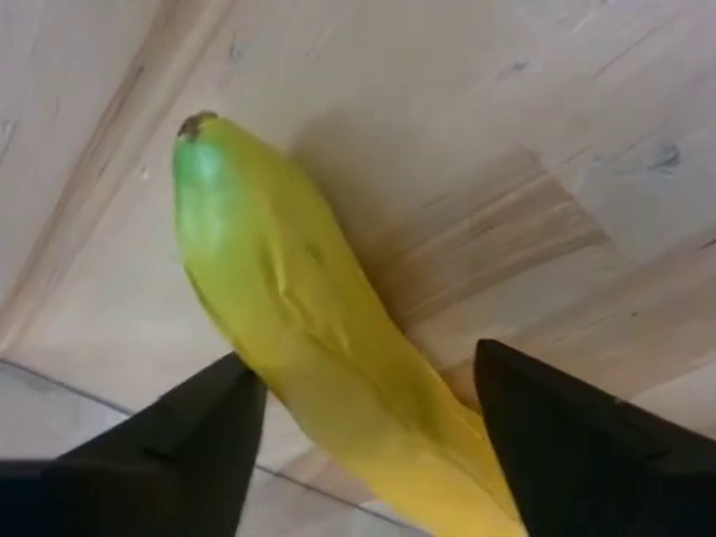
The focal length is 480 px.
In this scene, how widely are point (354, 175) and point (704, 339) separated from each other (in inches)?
3.79

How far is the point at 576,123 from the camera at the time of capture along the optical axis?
87mm

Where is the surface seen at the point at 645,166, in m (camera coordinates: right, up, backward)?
(0.053, 0.019, -0.092)

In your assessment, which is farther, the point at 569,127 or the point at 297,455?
the point at 297,455

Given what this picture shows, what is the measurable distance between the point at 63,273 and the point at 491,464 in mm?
115

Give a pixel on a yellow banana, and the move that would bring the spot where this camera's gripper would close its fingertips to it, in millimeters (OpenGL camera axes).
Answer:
[297, 312], offset (-15, 12, 24)

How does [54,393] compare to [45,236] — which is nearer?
[45,236]

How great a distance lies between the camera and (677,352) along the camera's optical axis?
12.5 cm

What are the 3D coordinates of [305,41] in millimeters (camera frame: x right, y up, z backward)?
(-9, 37, -78)

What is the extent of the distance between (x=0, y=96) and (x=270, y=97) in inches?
1.99

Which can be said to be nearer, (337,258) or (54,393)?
(337,258)

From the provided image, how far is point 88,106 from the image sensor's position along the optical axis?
86mm

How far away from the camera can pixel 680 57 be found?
79mm

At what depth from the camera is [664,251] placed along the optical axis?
104 millimetres

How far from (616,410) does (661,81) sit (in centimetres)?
5.4

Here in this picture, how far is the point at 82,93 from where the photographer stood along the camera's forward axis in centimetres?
8.5

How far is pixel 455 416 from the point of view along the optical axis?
11.6cm

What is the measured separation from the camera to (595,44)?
7.8cm
